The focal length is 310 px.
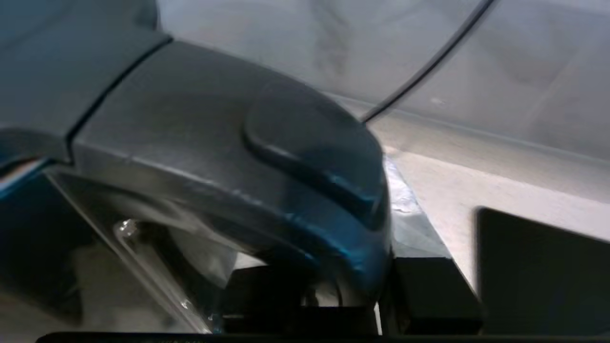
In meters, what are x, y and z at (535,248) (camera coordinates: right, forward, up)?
(0.220, 0.292, -0.071)

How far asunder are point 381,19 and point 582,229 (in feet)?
0.95

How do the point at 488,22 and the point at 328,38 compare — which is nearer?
the point at 488,22

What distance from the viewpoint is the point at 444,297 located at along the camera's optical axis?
0.07m

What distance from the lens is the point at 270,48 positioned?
32.6 centimetres

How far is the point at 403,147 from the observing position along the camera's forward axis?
0.36 meters

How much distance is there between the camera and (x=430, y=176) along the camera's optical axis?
0.34 metres

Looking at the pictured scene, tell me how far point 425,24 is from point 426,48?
22 millimetres

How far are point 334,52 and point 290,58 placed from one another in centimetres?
4.8

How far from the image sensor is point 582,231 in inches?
12.03

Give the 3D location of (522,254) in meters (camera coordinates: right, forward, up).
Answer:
(0.205, 0.288, -0.075)

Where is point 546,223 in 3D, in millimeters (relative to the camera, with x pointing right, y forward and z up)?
(245, 310, -50)

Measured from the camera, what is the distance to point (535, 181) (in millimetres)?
336

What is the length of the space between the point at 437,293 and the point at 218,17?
33.0 cm

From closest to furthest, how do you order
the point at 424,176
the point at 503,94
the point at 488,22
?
the point at 488,22 < the point at 503,94 < the point at 424,176

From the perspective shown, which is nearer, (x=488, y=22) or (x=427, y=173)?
(x=488, y=22)

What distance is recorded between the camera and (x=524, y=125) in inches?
12.35

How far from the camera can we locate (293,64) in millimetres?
334

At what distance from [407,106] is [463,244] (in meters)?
0.15

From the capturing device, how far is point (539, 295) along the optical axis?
0.872ft

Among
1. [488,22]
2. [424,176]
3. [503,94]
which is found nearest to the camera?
[488,22]

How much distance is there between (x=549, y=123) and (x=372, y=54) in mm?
189
